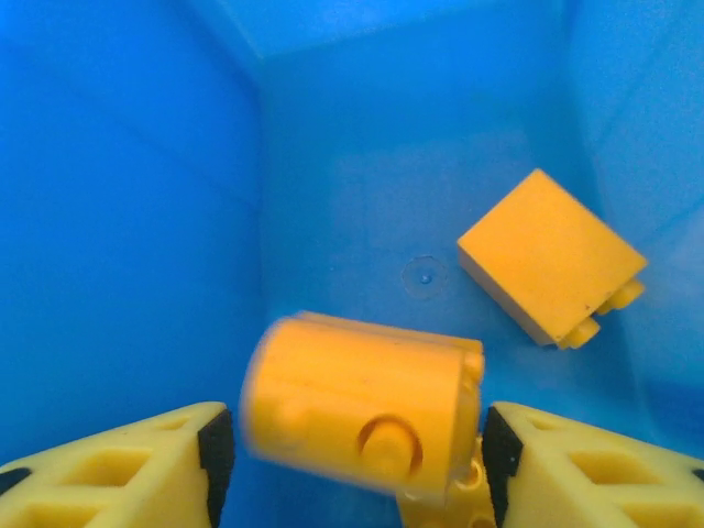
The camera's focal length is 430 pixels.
Operator: What planar move lines the claw up with the blurred orange brick at (363,413), no forward motion (inches)?
Robot: 0.0 inches to the right, 0.4 inches up
Operator: How far does the camera sit from the blurred orange brick at (363,413) (inches)?
Robot: roughly 3.3 inches
